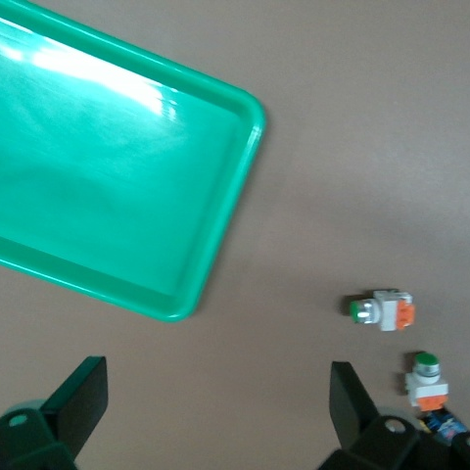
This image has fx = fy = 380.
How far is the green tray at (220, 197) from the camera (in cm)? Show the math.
Physical size ≈ 24.9 cm
Edge pixels: (24, 271), (106, 34)
Apparent size = sqrt((106 - 24)^2 + (271 - 34)^2) = 251 px
Depth = focal length * physical size / apparent size = 380 * 24.9 / 251 = 37.7 cm
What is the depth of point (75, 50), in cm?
36.2
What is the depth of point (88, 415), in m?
0.133
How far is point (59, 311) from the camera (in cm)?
43.6
